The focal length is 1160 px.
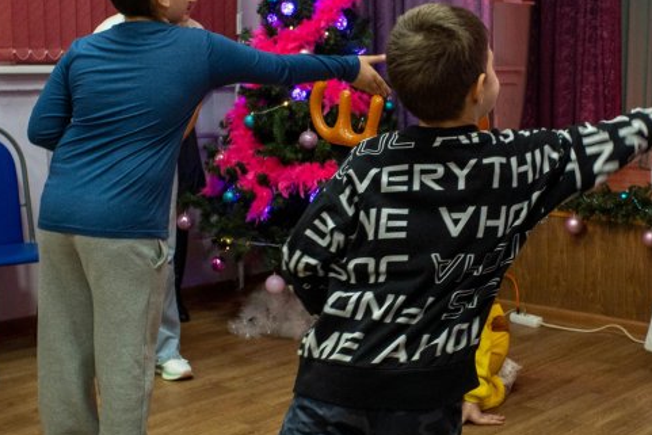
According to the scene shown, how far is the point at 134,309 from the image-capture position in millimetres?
2737

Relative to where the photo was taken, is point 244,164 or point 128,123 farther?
point 244,164

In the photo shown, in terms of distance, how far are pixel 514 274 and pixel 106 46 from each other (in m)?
3.13

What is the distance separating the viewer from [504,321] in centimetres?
403

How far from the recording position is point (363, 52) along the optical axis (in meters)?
5.32

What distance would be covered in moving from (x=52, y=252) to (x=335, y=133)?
2.85ft

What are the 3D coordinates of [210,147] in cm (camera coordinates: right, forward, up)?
(-52, 532, 32)

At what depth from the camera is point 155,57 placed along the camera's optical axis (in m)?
2.65

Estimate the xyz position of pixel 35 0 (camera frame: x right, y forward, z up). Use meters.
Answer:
(-1.22, 4.99, 0.92)

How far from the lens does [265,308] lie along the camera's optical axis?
17.1 feet

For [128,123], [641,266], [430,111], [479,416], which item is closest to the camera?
[430,111]

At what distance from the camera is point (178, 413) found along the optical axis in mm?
3973

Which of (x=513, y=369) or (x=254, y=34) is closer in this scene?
(x=513, y=369)

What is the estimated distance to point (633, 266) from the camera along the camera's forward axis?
5025mm

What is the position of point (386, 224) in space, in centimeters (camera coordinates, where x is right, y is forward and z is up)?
(10, 181, -1)

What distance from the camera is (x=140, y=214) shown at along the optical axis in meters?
2.69

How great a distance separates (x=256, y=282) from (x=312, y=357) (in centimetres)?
413

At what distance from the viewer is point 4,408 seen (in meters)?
4.03

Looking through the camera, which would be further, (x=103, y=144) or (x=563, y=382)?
(x=563, y=382)

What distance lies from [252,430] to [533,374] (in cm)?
122

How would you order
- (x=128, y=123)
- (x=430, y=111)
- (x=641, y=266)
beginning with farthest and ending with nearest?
(x=641, y=266), (x=128, y=123), (x=430, y=111)

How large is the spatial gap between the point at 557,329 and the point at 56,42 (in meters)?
2.53

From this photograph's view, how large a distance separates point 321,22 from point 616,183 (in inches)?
78.7
